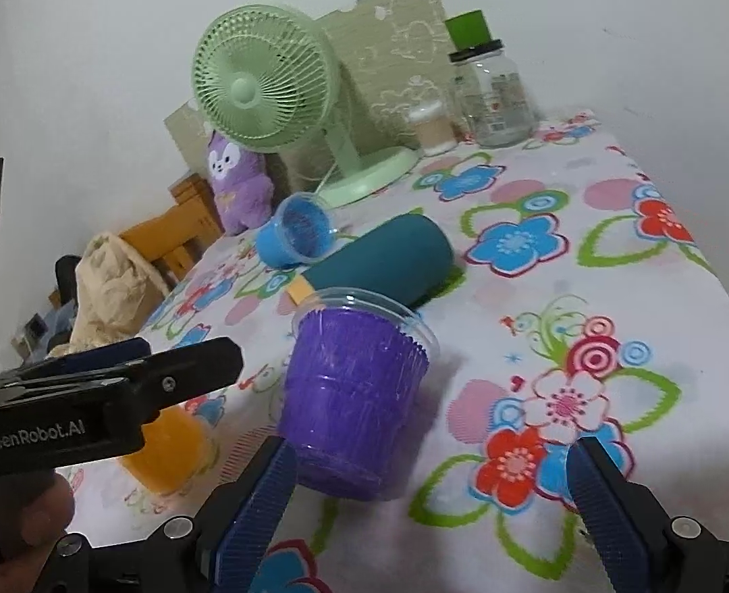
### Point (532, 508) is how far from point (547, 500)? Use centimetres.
0.7 cm.

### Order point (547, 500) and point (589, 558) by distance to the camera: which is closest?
Point (589, 558).

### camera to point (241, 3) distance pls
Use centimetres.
59.1 cm.

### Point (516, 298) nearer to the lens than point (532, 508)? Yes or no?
No.

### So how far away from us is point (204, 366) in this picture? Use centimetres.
14.4 cm.

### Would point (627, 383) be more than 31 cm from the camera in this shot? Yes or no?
No.

